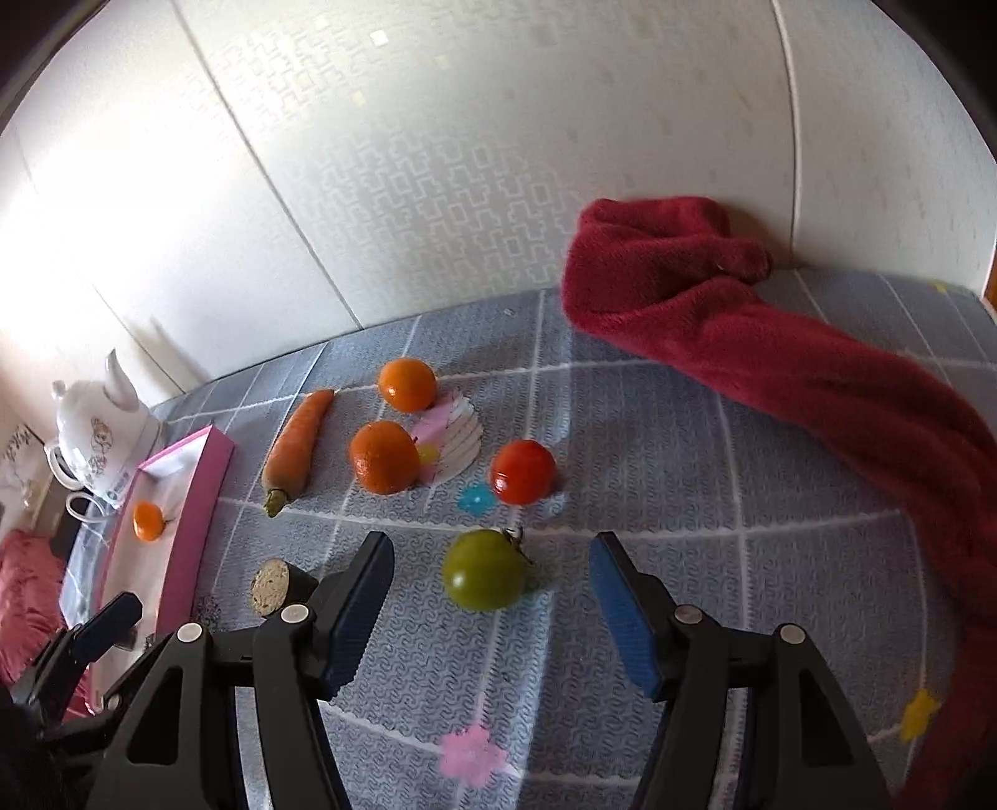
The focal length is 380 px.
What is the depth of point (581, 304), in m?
0.182
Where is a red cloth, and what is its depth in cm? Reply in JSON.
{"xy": [659, 276], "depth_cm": 16.1}
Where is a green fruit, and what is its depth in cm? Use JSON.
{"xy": [483, 564], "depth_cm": 13.7}
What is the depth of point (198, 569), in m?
0.220
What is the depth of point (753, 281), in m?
0.162
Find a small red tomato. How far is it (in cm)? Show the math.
Position in the image: (524, 468)
Edge pixels: (490, 472), (556, 472)
Size in the image = 556 - 490 = 66 px
Physical size: about 2.9 cm
Depth = focal length * physical size / size in the image = 380 * 2.9 / 66 = 16.7 cm
